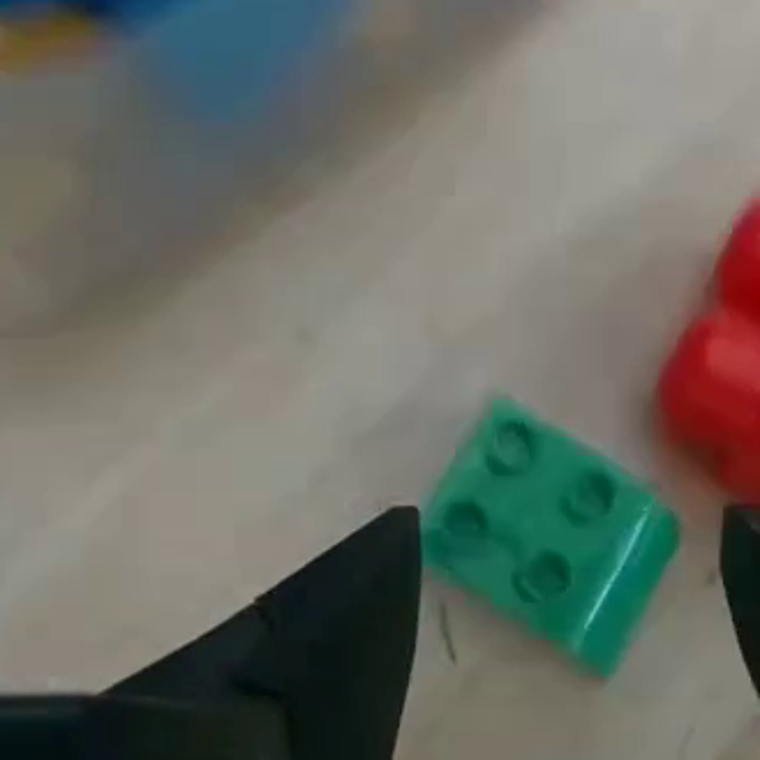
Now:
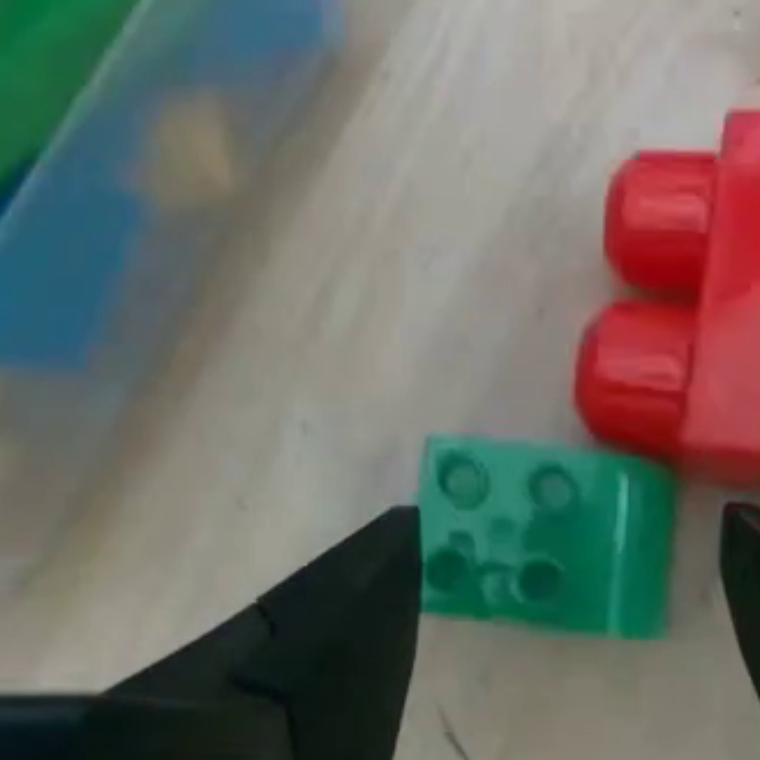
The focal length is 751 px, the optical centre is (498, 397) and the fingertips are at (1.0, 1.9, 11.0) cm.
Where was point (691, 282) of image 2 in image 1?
out of view
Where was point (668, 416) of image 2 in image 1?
[754, 425]
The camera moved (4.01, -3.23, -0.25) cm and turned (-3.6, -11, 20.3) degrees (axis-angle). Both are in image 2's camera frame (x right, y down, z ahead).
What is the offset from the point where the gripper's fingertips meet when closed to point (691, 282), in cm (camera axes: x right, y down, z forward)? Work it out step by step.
In image 1: out of view, so can't triangulate
Depth by eye ≈ 13.3 cm
Right of the camera = (x − centre x) × depth / focal length = (691 − 498) × 13.3 / 751 = 3.4 cm
Down from the camera = (y − centre y) × depth / focal length = (282 − 397) × 13.3 / 751 = -2.0 cm
From the fingertips = (right, down, depth) − fingertips = (3.4, -2.0, 13.3) − (1.0, 1.9, 11.0) = (2.4, -3.9, 2.3) cm
Between the fingers? no
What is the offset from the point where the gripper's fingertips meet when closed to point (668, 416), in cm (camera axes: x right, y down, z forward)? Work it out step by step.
In image 1: (754, 425)
Lens distortion: small
Without the rotation = (754, 425) rotated by (3.6, 11, -20.3) degrees = (911, 253)
Shift in x = 911 − 668 = 243 px
Pixels from centre = 911 − 498 = 413 px
Depth = (focal length × move right − pixels from centre × move ahead) / shift = (751 × 4.01 − 413 × (-0.25)) / 243 = (3011.51 − (-103.25)) / 243 = 3114.76 / 243 = 12.8 cm
Right of the camera = (x − centre x) × depth / focal length = (668 − 498) × 12.8 / 751 = 2.9 cm
Down from the camera = (y − centre y) × depth / focal length = (416 − 397) × 12.8 / 751 = 0.3 cm
From the fingertips = (right, down, depth) − fingertips = (2.9, 0.3, 12.8) − (1.0, 1.9, 11.0) = (1.9, -1.6, 1.8) cm
Between the fingers? no
